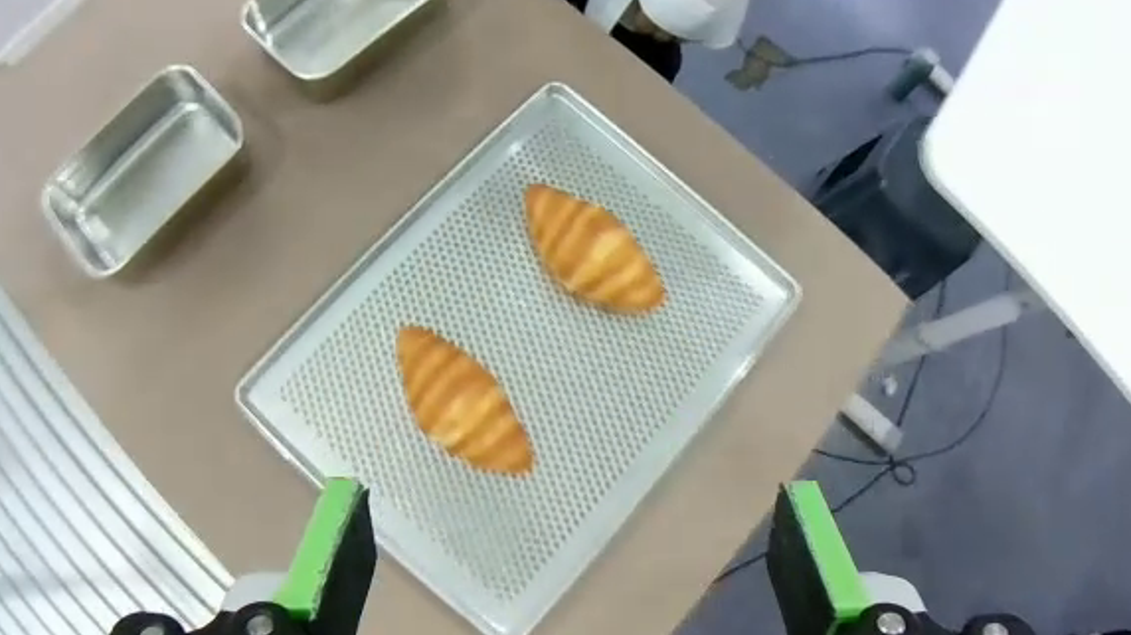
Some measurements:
Operator: Give an estimate of the overall length of the golden croissant at pixel x=461, y=408. Give it in centimetres.
Robot: 13.6
Operator: Teleop here, how wide is the golden croissant at pixel x=461, y=408 so I can set the jaws, in centimetres?
Robot: 6.5
